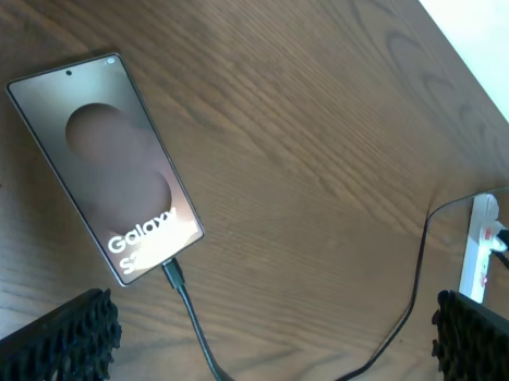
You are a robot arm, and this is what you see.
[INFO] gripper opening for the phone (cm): 8
